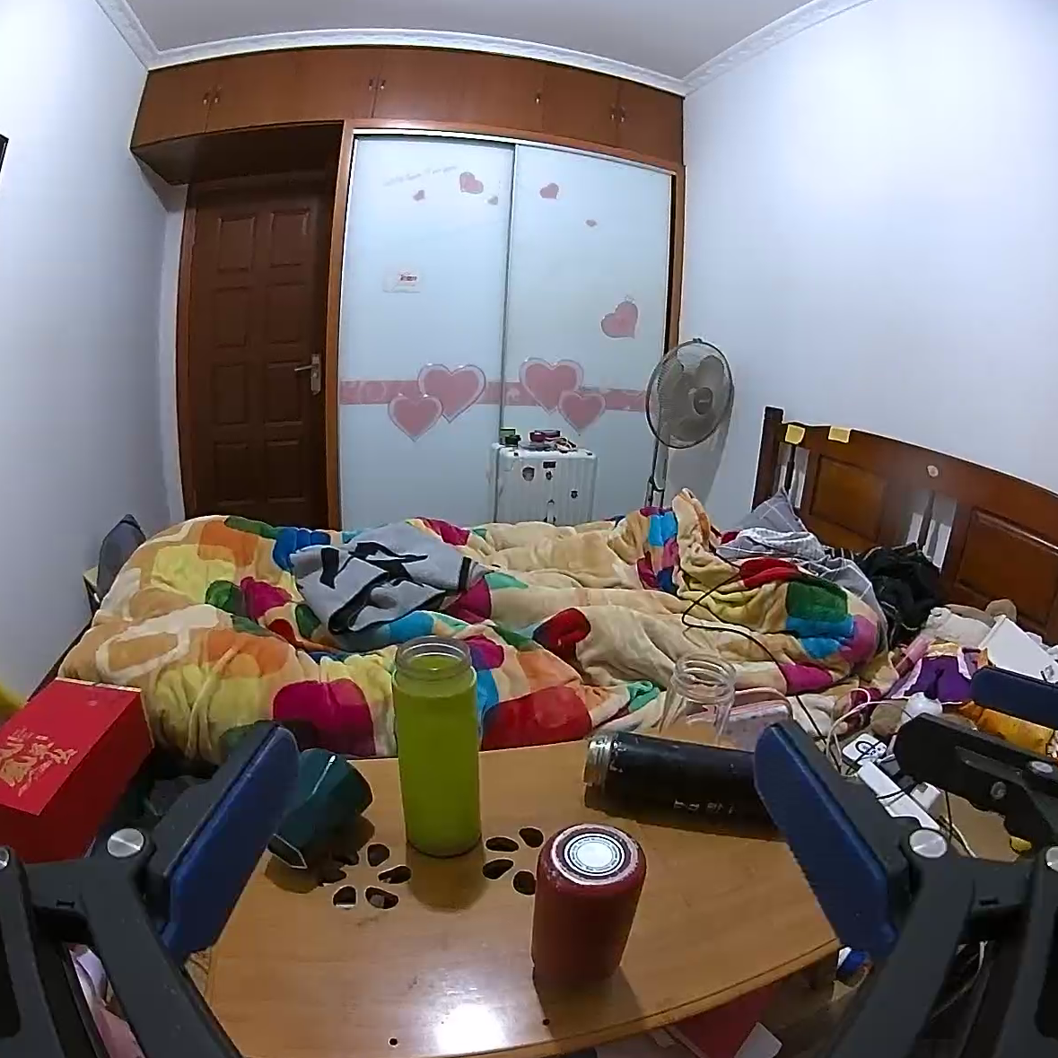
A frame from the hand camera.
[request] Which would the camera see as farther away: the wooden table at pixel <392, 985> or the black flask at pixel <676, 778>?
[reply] the black flask
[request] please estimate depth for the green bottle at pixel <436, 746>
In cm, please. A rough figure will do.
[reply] 38 centimetres
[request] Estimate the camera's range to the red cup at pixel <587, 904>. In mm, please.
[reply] 250 millimetres
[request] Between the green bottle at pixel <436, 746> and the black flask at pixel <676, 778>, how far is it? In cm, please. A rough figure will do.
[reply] 22 centimetres
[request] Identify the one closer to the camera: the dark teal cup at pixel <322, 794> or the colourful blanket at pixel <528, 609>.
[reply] the dark teal cup
